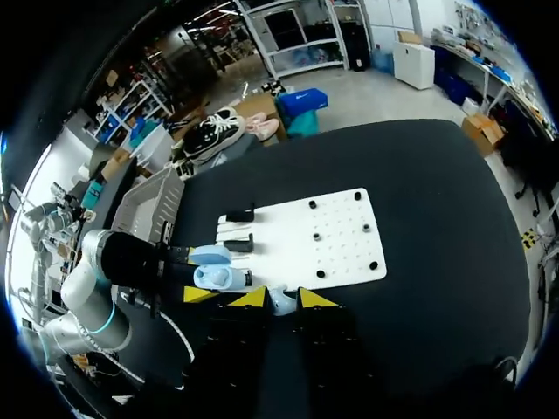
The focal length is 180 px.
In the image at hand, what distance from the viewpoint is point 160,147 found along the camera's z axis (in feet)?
4.45

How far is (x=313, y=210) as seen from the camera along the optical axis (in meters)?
0.32

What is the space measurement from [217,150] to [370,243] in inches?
27.42

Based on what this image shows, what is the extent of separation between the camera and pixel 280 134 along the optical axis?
3.630 feet

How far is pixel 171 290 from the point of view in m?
0.18

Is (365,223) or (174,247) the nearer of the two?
(174,247)

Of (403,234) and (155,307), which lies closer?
(155,307)

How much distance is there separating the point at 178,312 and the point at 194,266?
8.76 inches

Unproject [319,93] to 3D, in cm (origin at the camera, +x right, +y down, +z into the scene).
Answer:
(26.8, -93.9, 112.8)

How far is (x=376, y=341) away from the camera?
0.20 meters

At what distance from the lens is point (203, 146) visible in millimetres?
668

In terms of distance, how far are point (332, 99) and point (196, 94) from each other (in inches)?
147.02

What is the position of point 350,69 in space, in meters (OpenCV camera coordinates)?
(1.063, -2.370, 2.046)

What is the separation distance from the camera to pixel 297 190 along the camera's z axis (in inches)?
13.94

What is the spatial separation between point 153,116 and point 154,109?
9.89 inches

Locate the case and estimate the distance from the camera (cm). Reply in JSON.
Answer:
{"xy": [216, 266], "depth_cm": 16.6}

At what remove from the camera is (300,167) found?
380 mm

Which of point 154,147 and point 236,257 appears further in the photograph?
point 154,147

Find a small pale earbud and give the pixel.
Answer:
(279, 302)
